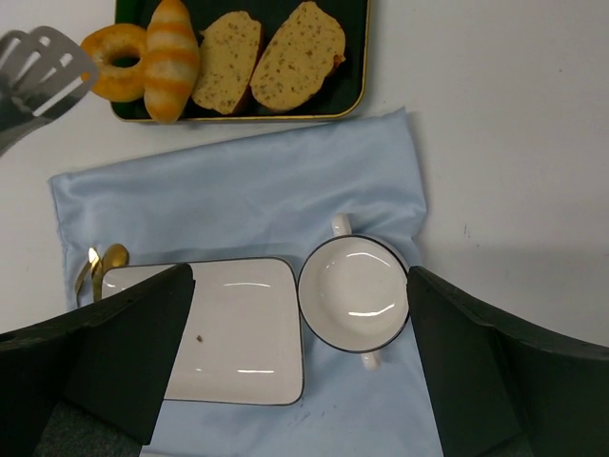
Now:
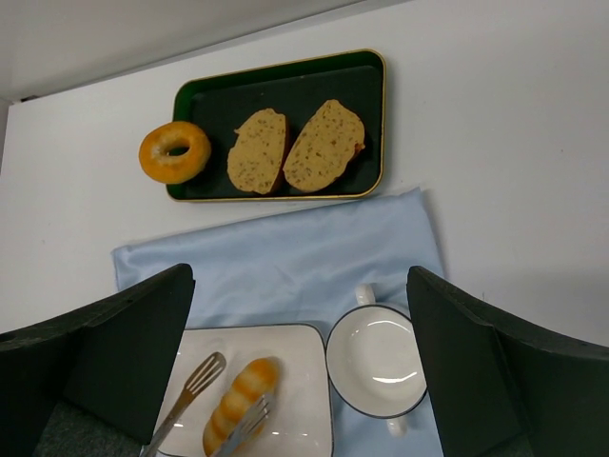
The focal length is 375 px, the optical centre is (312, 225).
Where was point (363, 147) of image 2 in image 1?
[343, 59]
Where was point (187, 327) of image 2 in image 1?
[143, 264]
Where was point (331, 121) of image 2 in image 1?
[307, 27]
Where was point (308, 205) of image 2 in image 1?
[278, 127]
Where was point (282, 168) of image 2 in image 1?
[249, 84]
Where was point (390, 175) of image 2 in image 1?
[372, 94]
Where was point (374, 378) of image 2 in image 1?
[348, 312]
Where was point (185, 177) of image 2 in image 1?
[134, 95]
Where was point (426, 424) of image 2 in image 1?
[402, 359]
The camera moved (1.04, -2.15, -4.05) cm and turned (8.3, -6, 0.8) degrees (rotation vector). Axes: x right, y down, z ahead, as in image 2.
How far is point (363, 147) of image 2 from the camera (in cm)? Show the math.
Match in image 1: (343, 59)
Lens distortion: small
With the camera's turn undone = (343, 59) rotated by (-8.3, 6, -0.8) degrees = (379, 118)
Disparity in y = 118 − 147 = -29 px
Pixels from centre = 118 − 225 = -107 px
Depth = (focal length × move down − pixels from centre × move ahead) ÷ disparity = (375 × (-2.15) − (-107) × (-4.05)) ÷ (-29) = (-806.25 − 433.35) ÷ (-29) = -1239.6 ÷ (-29) = 42.7 cm
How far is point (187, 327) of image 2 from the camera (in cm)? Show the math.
Match in image 1: (143, 264)
Lens distortion: small
With the camera's turn undone = (143, 264) rotated by (-8.3, 6, -0.8) degrees = (186, 320)
Disparity in y = 320 − 327 = -7 px, too small to triangulate
Depth by eye ≈ 50.7 cm
